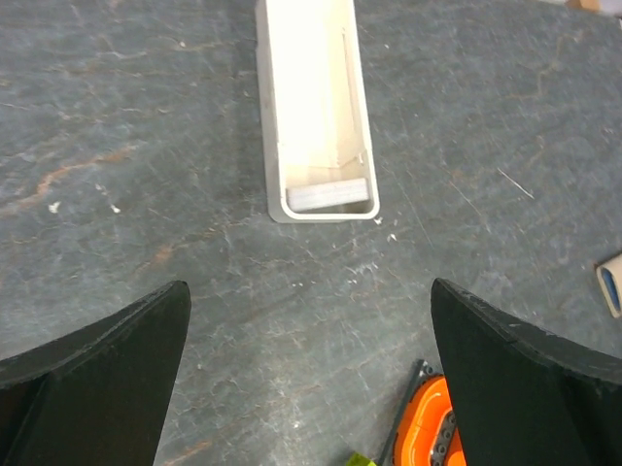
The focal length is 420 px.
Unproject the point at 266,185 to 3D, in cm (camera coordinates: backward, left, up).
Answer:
(-42.7, 4.5, 4.8)

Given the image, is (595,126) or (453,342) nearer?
(453,342)

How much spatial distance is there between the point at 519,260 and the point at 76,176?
1.677ft

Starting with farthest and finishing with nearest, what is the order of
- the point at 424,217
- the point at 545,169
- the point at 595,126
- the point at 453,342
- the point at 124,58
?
the point at 595,126, the point at 545,169, the point at 424,217, the point at 124,58, the point at 453,342

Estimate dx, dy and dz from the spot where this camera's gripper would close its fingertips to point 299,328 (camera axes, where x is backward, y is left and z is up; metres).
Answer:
(-0.261, 0.010, -0.074)

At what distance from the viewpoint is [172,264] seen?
14.93 inches

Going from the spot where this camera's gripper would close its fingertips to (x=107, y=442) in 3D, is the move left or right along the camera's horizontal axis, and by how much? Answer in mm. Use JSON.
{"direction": "left", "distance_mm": 42}

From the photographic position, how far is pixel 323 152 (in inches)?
18.02

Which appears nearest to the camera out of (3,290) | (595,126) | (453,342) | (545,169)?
(453,342)

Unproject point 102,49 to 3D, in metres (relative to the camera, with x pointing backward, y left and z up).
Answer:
(-0.396, 0.197, 0.173)

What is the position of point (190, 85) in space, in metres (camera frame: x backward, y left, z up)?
(-0.422, 0.120, 0.148)

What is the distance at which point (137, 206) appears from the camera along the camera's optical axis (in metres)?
0.378

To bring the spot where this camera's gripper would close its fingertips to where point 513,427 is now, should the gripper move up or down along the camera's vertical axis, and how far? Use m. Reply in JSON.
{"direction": "down", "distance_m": 0.022}

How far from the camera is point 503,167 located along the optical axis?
0.564m

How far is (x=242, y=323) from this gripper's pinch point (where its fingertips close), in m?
0.258

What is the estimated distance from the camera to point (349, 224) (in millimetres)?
456

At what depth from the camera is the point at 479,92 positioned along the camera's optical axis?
0.577 meters

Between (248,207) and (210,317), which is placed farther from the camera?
(248,207)

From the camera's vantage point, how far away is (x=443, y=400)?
0.423 m

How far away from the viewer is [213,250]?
1.297 feet

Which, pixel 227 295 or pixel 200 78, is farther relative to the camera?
pixel 200 78

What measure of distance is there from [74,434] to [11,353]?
1.026ft

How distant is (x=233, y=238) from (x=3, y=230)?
18.6cm

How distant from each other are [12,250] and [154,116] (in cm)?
16.8

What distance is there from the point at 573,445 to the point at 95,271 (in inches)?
14.38

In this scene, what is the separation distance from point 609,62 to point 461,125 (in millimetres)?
394

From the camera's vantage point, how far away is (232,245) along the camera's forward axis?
1.323 ft
